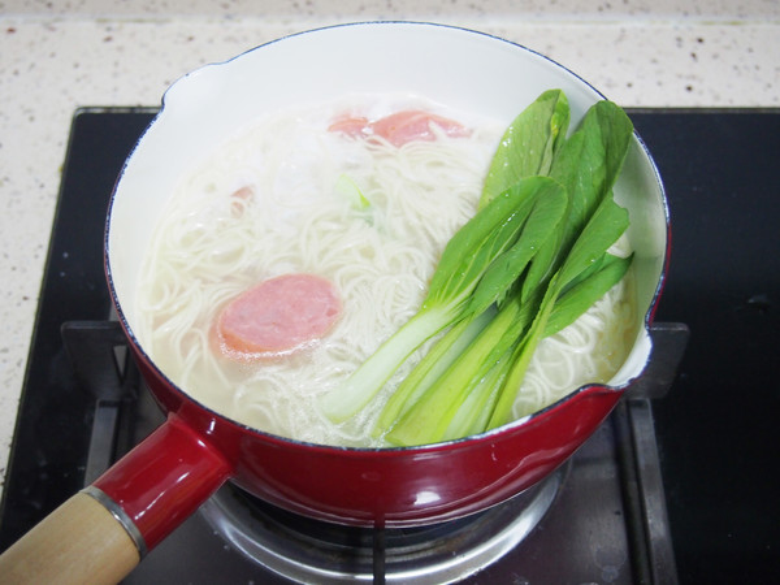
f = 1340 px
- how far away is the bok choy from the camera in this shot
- 43.4 cm
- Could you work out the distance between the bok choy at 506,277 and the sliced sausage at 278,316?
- 8.0 cm
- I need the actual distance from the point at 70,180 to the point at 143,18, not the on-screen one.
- 10.7 cm
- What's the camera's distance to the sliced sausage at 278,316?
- 45.7 cm
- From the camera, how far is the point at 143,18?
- 62.1 cm
